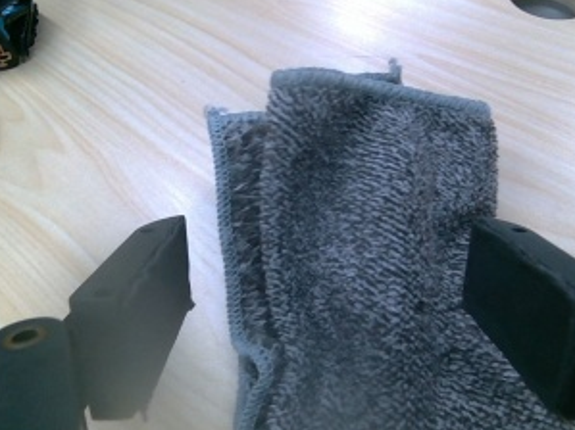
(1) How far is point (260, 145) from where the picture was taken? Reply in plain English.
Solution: Along the camera's viewing axis, point (260, 145) is 6.0 inches out.
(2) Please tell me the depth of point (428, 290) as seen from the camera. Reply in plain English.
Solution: Relative to the camera, point (428, 290) sits at a depth of 5.0 inches.
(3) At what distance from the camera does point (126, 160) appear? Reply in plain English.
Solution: The range from the camera to point (126, 160) is 8.4 inches.
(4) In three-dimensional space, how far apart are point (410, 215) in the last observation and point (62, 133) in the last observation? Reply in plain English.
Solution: The actual distance between point (410, 215) in the last observation and point (62, 133) in the last observation is close to 7.6 inches.
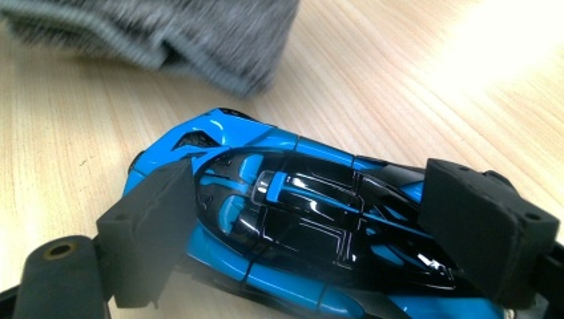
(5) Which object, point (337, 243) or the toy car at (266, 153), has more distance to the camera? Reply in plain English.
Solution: Of point (337, 243) and the toy car at (266, 153), the more distant from the viewpoint is the toy car at (266, 153).
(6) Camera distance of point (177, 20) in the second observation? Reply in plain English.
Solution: Seen from the camera, point (177, 20) in the second observation lies at a depth of 5.0 inches.
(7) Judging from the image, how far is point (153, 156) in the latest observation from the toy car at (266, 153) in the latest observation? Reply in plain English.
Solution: Between point (153, 156) in the latest observation and the toy car at (266, 153) in the latest observation, the distance is 1.6 inches.
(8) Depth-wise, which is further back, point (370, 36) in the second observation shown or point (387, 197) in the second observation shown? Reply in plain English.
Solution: When point (370, 36) in the second observation shown and point (387, 197) in the second observation shown are compared by camera distance, the farther is point (370, 36) in the second observation shown.
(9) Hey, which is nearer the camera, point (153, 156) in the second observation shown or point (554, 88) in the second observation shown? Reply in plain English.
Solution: Looking at point (153, 156) in the second observation shown and point (554, 88) in the second observation shown, what sits nearer the lens is point (153, 156) in the second observation shown.
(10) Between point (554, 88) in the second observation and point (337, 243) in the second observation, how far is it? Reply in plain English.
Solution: Straight-line distance, point (337, 243) in the second observation to point (554, 88) in the second observation: 7.8 inches.
